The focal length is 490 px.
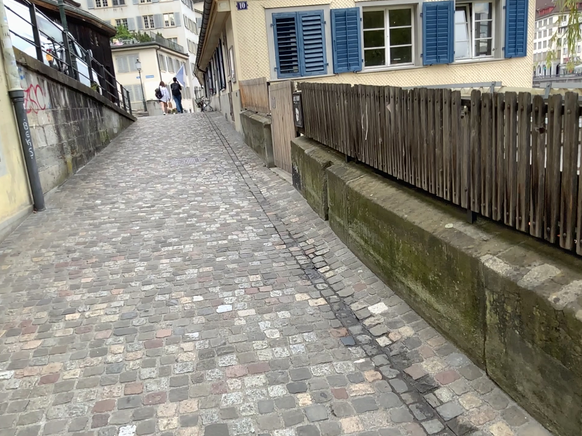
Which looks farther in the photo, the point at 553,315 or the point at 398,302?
the point at 398,302

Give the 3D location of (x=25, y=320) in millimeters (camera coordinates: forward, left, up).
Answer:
(3028, 1665, -645)

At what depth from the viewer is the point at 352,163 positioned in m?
4.14

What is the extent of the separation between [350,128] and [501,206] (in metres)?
1.92

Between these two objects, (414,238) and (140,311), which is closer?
(414,238)

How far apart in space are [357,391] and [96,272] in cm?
242

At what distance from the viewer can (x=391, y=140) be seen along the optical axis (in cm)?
320

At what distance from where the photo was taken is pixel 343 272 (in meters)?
3.52

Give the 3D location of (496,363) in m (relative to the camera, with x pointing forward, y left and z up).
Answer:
(2.14, -0.90, -0.64)

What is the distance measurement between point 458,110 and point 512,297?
961mm

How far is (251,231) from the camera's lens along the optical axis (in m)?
4.56

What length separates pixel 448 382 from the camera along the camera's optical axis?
2.26 meters

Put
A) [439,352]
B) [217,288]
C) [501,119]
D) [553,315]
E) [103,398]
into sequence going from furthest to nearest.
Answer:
[217,288]
[439,352]
[103,398]
[501,119]
[553,315]

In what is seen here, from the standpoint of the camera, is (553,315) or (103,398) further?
(103,398)

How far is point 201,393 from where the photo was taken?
90.1 inches

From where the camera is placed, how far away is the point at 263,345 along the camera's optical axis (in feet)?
8.77

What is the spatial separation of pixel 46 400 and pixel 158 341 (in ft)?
2.13

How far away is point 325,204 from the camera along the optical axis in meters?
4.52

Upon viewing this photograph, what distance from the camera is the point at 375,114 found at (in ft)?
11.1

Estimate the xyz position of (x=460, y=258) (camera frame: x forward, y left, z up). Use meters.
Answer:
(2.30, -0.80, -0.19)

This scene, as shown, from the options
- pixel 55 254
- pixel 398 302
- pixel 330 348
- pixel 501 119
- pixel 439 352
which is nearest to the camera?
pixel 501 119

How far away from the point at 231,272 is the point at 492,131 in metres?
2.17

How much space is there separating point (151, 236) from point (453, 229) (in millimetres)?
3016
